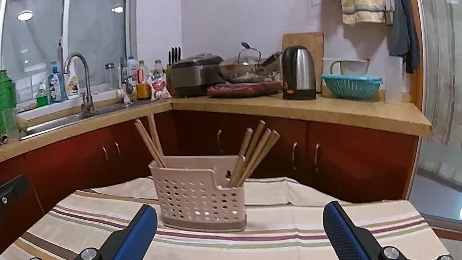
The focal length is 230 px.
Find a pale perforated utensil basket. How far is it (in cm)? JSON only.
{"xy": [196, 199], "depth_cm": 42.0}
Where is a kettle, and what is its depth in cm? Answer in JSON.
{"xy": [297, 66], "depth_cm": 83.5}
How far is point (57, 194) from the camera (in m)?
0.678
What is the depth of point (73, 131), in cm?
71.5
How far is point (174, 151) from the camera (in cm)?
118.3
